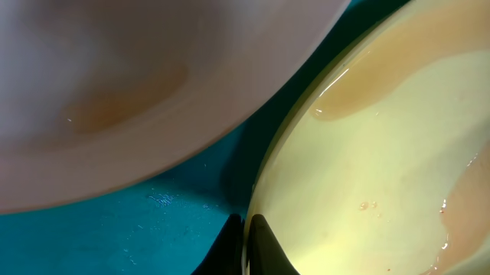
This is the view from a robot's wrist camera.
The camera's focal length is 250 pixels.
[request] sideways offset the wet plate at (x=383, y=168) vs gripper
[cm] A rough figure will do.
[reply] Roughly 6 cm to the right.
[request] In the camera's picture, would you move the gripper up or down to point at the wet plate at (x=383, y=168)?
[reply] Go up to aim at the wet plate at (x=383, y=168).
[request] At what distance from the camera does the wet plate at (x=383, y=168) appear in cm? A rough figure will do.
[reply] Approximately 10 cm.
